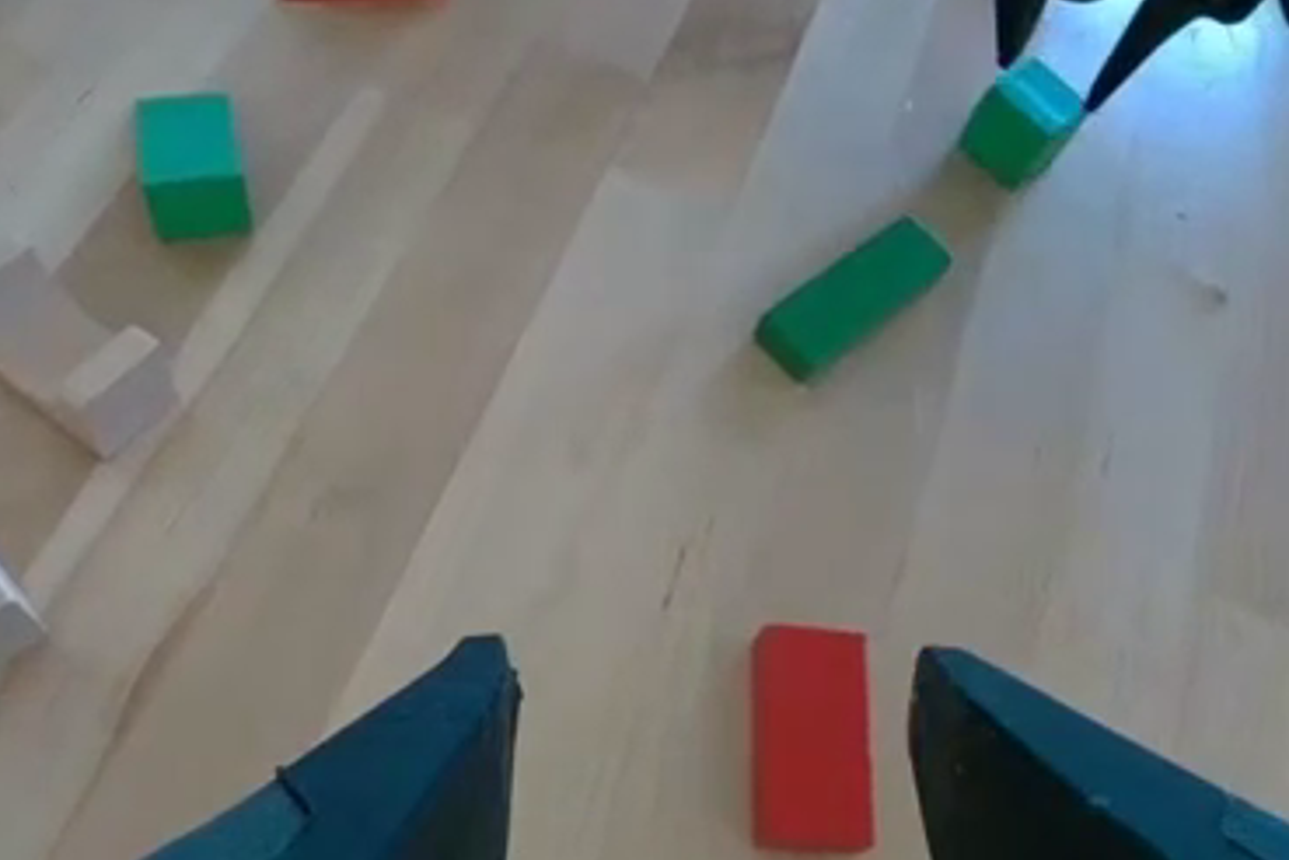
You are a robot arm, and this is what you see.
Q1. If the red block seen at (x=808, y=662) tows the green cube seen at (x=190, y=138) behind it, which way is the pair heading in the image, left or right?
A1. right

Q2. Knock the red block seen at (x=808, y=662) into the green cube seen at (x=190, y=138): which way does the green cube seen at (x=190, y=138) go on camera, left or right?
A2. left

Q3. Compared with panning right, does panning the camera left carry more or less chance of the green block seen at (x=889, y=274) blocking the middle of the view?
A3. less

